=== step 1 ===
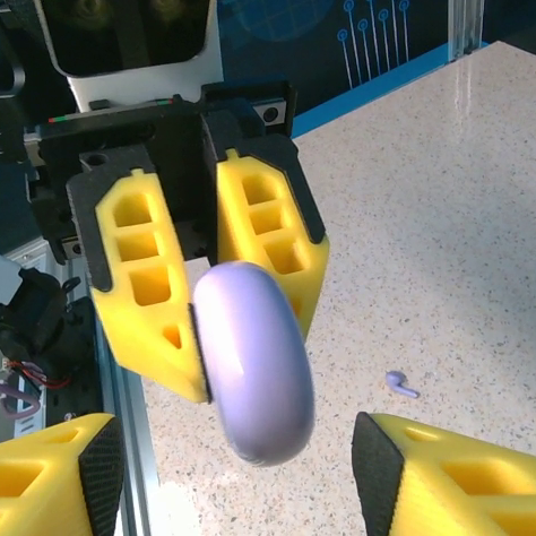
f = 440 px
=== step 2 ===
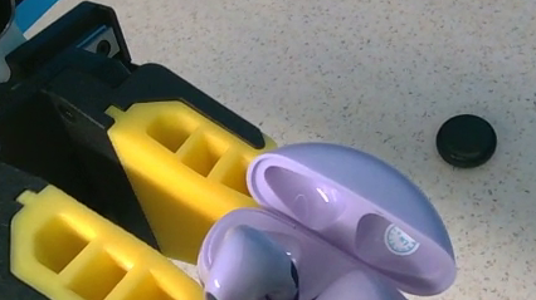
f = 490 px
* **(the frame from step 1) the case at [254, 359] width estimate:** 2.4 cm
